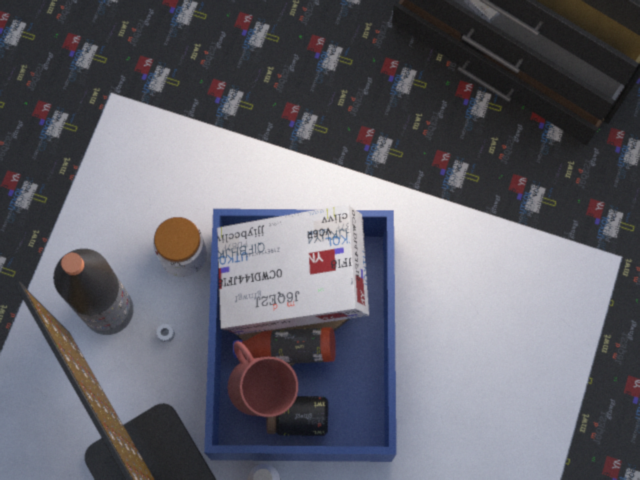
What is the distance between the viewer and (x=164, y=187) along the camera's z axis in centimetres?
205.8

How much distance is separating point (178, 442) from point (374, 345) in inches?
14.43

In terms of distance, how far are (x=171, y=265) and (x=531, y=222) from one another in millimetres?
1320

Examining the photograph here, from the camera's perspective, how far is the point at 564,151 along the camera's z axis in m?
3.04

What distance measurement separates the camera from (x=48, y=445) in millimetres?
1930

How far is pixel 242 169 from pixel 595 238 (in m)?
1.25

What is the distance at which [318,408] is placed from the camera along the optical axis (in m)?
1.88

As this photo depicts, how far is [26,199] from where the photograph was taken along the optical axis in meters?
3.00

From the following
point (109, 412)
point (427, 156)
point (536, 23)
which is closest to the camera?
point (109, 412)

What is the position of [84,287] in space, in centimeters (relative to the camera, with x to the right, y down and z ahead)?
(-35.2, 7.1, 173.6)

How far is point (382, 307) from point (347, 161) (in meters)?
1.09

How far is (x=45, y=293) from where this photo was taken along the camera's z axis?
2003mm

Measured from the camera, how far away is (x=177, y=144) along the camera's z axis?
2.08m

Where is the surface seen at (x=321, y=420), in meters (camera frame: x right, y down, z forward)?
(0.002, 0.292, 1.878)

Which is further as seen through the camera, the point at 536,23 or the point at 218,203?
the point at 536,23

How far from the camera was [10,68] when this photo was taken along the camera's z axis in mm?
3105

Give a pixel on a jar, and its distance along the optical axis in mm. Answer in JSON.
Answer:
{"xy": [302, 418], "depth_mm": 1878}

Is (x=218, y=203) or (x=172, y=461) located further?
(x=218, y=203)
